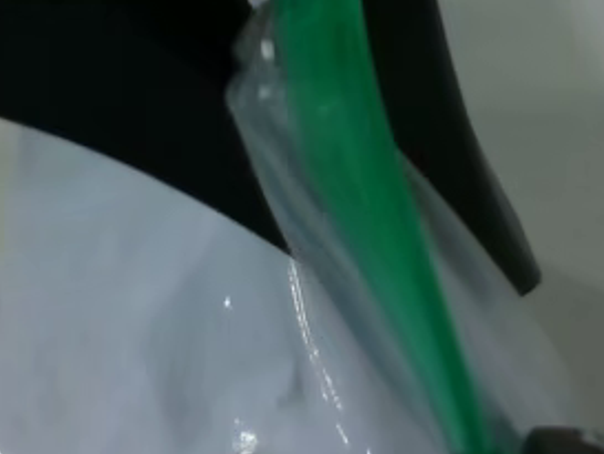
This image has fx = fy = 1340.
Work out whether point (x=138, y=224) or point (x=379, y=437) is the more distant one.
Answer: point (x=138, y=224)
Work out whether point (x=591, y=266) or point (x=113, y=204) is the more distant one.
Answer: point (x=113, y=204)
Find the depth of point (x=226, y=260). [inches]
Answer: I'd estimate 12.2in.
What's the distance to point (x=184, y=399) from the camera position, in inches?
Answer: About 11.8in from the camera.
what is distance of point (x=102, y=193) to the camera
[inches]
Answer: Somewhere near 13.2in.
